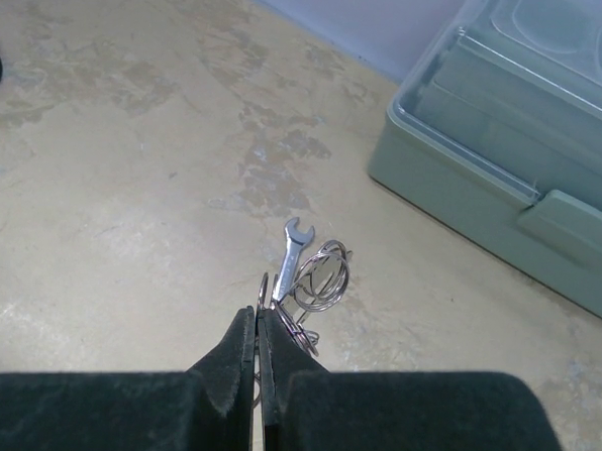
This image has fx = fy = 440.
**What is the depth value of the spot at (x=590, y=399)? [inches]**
The camera sees the spot at (x=590, y=399) at a depth of 18.6 inches.

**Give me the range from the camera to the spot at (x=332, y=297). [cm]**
The spot at (x=332, y=297) is at a depth of 45.8 centimetres.

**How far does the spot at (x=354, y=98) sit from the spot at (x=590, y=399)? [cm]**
The direct distance between the spot at (x=590, y=399) and the spot at (x=354, y=98) works out to 44.3 centimetres.

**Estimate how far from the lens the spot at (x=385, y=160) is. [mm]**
The z-distance from the camera to the spot at (x=385, y=160) is 509 millimetres.

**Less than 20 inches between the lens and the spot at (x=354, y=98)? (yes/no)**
no

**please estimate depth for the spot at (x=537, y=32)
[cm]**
The estimated depth of the spot at (x=537, y=32) from the camera is 39.3 centimetres.

